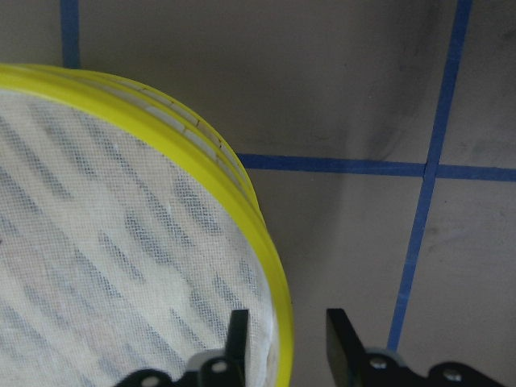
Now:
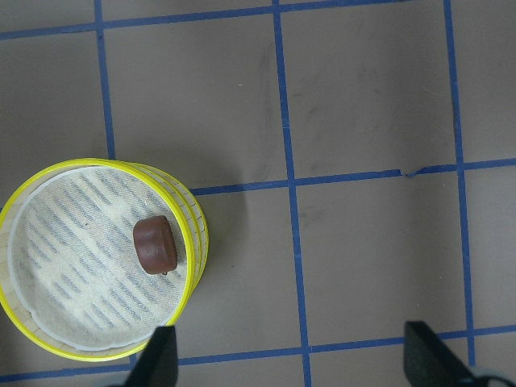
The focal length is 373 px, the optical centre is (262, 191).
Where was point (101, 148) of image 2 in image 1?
[45, 29]
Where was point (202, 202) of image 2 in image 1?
[258, 183]
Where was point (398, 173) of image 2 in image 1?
out of view
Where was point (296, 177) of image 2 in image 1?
[442, 162]
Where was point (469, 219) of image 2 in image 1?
out of view
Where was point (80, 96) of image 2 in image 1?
out of view
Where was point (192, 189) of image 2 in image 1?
[242, 155]
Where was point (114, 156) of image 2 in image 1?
[78, 55]
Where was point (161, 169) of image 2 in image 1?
[183, 103]
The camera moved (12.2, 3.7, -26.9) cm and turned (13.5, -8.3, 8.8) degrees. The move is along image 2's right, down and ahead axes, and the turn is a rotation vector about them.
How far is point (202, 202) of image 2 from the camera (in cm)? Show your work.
In image 1: (258, 183)
Lens distortion: small
With the camera's turn undone = (258, 183) rotated by (-13.5, 8.3, -8.8) degrees = (319, 269)
Shift in x = 319 - 202 = 117 px
Pixels from centre = 319 - 262 = 57 px
Depth = (focal length * move right - pixels from centre * move ahead) / shift = (373 * 12.2 - 57 * (-26.9)) / 117 = (4550.6 - (-1533.3)) / 117 = 6083.9 / 117 = 52.0 cm
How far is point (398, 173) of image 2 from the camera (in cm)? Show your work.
In image 1: out of view, so can't triangulate
Depth ≈ 52.1 cm
